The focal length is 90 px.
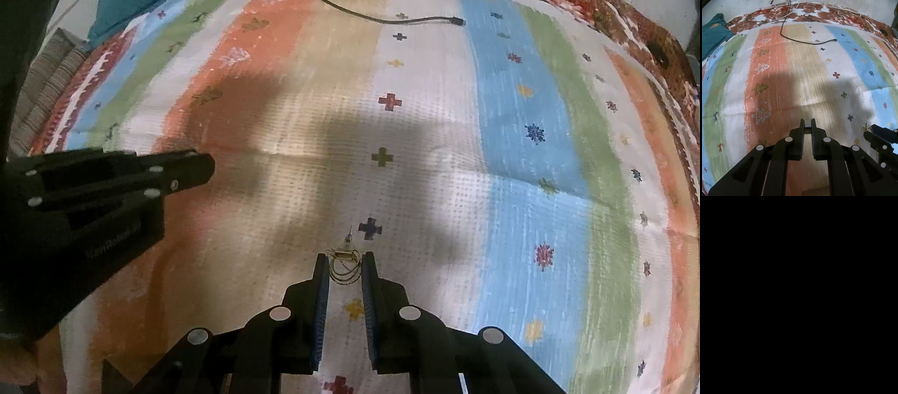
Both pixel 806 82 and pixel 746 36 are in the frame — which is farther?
pixel 746 36

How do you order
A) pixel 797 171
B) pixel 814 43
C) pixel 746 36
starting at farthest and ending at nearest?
1. pixel 746 36
2. pixel 814 43
3. pixel 797 171

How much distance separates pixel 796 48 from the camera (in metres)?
0.265

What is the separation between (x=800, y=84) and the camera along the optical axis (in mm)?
212

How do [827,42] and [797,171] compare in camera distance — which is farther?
[827,42]

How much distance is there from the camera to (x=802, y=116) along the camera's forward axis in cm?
18.4

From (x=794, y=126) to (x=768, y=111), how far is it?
62mm

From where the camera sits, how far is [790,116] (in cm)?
18.3

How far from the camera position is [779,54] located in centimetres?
25.2

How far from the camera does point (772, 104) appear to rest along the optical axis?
192 mm

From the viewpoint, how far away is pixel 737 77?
0.217 meters

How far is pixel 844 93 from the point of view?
203 mm

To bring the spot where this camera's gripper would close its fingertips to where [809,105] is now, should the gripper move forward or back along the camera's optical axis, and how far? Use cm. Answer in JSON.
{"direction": "forward", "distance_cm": 6.4}

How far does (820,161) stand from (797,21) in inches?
22.90

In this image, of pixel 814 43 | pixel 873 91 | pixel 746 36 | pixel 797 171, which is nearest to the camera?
pixel 797 171

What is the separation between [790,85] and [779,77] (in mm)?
37

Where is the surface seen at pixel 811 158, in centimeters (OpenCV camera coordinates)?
(1.9, 11.5, 14.9)

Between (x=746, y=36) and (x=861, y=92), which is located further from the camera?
(x=746, y=36)

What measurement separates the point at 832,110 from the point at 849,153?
0.139 m

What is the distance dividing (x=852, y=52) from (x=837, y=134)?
289 mm

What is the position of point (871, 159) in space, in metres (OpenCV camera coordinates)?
(0.049, 0.043, 0.039)

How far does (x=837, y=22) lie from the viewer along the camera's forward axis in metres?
0.395

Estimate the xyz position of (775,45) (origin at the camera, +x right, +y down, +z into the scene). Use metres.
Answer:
(-0.084, -0.175, 0.270)

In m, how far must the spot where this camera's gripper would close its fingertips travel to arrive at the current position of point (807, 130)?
0.021

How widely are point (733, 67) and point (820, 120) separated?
305 millimetres

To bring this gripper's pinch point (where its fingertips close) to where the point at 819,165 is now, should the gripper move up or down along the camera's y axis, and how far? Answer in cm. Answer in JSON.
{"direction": "down", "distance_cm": 9.4}

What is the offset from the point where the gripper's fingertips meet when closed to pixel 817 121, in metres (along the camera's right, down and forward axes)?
(0.025, 0.011, 0.050)
